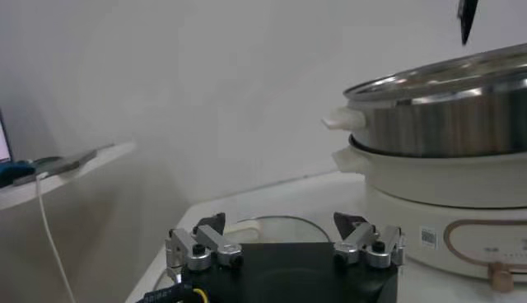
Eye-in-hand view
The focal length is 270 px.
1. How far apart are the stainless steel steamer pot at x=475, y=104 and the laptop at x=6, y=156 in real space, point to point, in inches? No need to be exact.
about 36 inches
